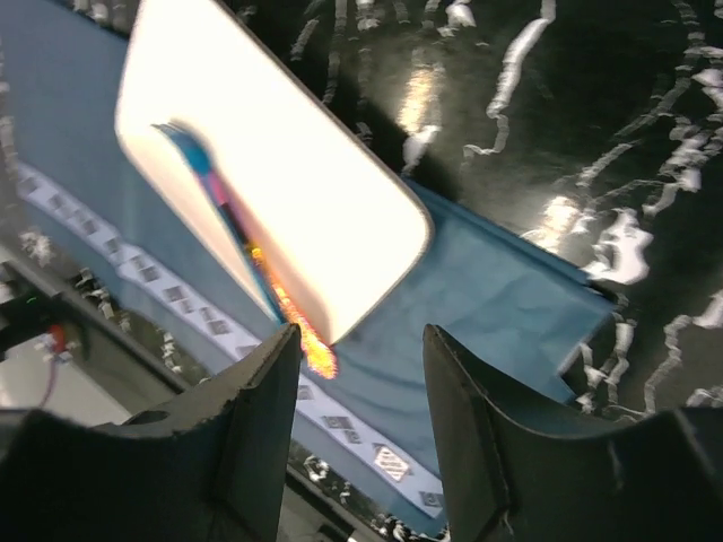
How far does the camera sit from the spot at (394, 60), in mm? Reply in plain English. Relative to the camera, the spot at (394, 60) sits at a depth of 251 millimeters.
Find the depth of the spot at (429, 195). Use mm. Reply in plain English. The camera sees the spot at (429, 195) at a depth of 270 millimeters.
Check which of the spot at (269, 238) and the spot at (440, 241) is farther from the camera. Reply in plain English. Of the pair the spot at (269, 238) and the spot at (440, 241), the one farther out is the spot at (269, 238).
the spot at (101, 328) further than 1300 millimeters from cam
True or false? false
What's the depth to the spot at (223, 33), in mm? Reply in plain English. The spot at (223, 33) lies at roughly 276 millimeters from the camera.
Give the depth of the spot at (58, 348) relative to the camera. Use mm. Reply in plain English. The camera is separated from the spot at (58, 348) by 651 millimeters.
